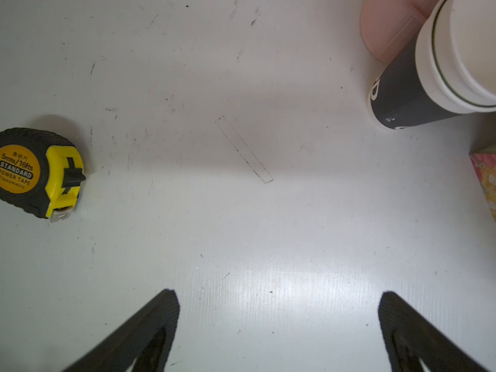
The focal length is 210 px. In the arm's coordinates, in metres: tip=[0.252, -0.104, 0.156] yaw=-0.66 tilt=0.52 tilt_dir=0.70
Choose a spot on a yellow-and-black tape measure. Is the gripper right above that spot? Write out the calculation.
Yellow-and-black tape measure: at (33, 166)
Going straight down, the gripper lands at: (261, 238)
Offset right in the picture ≈ -0.208 m
Offset up in the picture ≈ 0.073 m
Picture right, in the arm's axes = (cos(yaw), sin(yaw)) = (cos(-0.66), sin(-0.66)) = (0.790, -0.613)
Picture up, in the arm's axes = (-sin(yaw), cos(yaw)) = (0.613, 0.790)
Move = offset right × picture right + offset up × picture up = -0.208 × (0.790, -0.613) + 0.073 × (0.613, 0.790) = (-0.120, 0.185) m
New position = tip + move = (0.252, -0.104) + (-0.120, 0.185) = (0.132, 0.081) m
Length of the move = √((-0.120)² + 0.185²) = 0.221 m
Lined up (within 0.02 m)? 0.221 ≥ 0.02, so no
